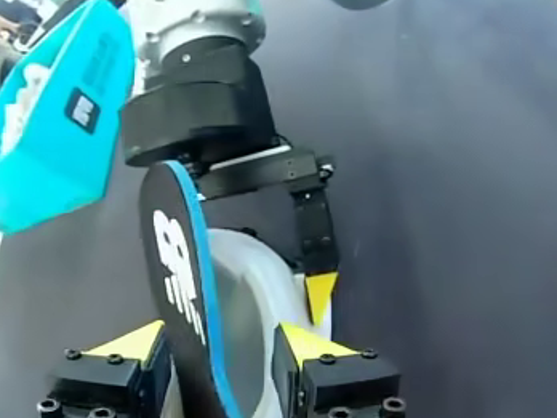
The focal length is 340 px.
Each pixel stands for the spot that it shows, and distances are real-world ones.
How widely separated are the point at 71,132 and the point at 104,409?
396mm

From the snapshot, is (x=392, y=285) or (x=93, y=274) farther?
(x=93, y=274)

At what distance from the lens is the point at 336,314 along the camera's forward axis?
0.23 m

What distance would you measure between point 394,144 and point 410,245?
0.289 feet

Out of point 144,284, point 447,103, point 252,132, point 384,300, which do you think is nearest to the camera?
point 252,132

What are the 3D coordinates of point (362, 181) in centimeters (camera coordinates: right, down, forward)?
(6.9, -2.2, 27.1)

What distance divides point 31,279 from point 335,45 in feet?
1.71

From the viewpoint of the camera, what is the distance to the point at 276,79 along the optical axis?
36.2 centimetres

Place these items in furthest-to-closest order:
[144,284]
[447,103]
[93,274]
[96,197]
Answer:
[96,197] > [93,274] > [144,284] > [447,103]

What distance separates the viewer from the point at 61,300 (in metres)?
0.35

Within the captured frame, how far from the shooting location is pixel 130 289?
0.32 m

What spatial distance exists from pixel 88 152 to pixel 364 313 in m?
0.37

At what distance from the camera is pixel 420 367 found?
19.6 cm

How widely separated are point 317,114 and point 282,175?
148 millimetres

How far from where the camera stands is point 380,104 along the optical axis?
0.29 m

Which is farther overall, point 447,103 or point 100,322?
point 100,322

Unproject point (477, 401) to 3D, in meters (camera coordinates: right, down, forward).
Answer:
(0.137, 0.125, 0.169)

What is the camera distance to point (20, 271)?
0.42m

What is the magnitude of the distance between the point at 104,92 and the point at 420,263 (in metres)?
0.46

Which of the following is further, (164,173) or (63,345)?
(63,345)

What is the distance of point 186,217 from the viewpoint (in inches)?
4.80

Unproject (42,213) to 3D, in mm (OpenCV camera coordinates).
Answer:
(-348, 10, 415)

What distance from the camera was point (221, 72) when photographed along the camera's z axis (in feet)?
0.57
